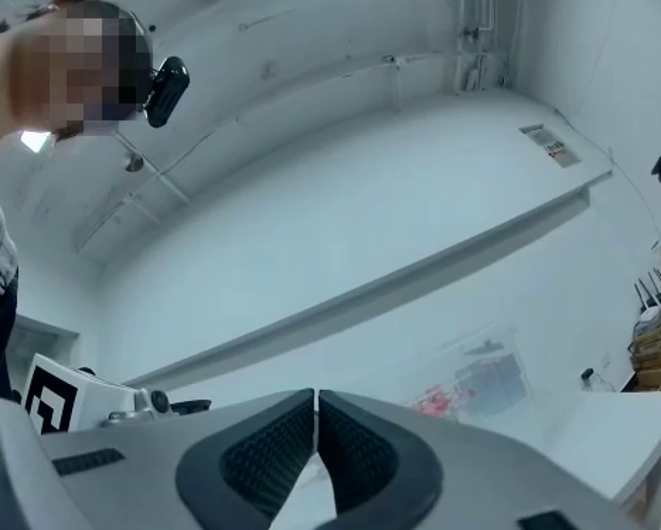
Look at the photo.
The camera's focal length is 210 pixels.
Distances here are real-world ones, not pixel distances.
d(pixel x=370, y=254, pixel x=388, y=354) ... 1.9 feet
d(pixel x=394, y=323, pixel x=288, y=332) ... 2.1 feet
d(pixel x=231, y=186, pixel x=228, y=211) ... 1.1 feet
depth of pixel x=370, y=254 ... 4.0 feet
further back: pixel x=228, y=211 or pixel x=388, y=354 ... pixel x=228, y=211
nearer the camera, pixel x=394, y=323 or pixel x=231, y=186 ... pixel x=394, y=323
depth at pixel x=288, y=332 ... 4.2 feet
